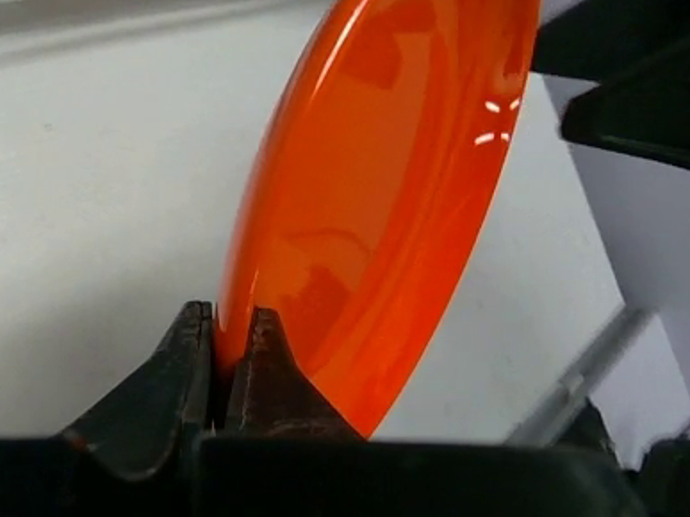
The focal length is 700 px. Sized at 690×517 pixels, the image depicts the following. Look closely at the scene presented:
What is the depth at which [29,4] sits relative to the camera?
34.8 cm

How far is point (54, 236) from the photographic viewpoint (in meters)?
0.341

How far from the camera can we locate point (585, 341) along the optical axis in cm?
70.0

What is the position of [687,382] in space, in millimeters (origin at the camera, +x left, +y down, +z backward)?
(-376, 137, -825)

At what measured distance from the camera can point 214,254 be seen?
0.409m

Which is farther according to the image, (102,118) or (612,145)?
(102,118)

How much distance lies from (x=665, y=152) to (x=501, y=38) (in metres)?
0.062

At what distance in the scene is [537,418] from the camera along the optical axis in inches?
24.47

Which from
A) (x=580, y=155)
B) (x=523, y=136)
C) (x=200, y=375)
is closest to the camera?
(x=200, y=375)

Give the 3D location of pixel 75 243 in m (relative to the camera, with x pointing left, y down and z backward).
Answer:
(0.139, -0.008, -0.349)

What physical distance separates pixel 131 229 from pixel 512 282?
0.365 metres

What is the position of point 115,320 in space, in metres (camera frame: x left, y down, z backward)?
(0.121, 0.032, -0.359)

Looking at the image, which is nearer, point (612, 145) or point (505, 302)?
point (612, 145)

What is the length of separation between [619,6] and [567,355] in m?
0.447

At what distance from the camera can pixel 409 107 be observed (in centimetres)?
18.9

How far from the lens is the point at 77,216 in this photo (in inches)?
13.84

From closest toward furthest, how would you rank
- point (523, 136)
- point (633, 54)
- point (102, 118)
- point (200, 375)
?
1. point (200, 375)
2. point (633, 54)
3. point (102, 118)
4. point (523, 136)

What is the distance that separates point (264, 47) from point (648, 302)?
1.812ft

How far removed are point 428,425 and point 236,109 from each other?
10.46 inches

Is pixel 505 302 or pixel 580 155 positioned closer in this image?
pixel 505 302

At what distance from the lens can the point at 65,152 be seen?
1.153ft

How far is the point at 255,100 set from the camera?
1.476 feet

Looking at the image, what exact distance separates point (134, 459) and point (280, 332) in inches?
2.30
